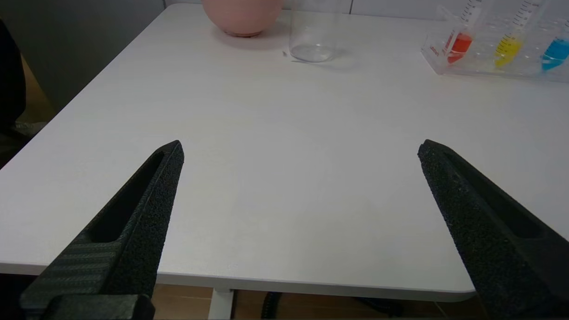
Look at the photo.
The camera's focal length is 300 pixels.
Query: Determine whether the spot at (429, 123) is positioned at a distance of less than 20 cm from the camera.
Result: no
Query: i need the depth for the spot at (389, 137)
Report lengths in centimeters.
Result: Roughly 34.2 cm from the viewpoint.
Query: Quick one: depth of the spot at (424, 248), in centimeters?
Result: 24.5 cm or so.
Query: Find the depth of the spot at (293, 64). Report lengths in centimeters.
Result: About 45.2 cm from the camera.
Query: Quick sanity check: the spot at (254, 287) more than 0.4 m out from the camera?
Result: no
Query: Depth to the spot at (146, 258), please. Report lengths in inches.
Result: About 3.2 in from the camera.
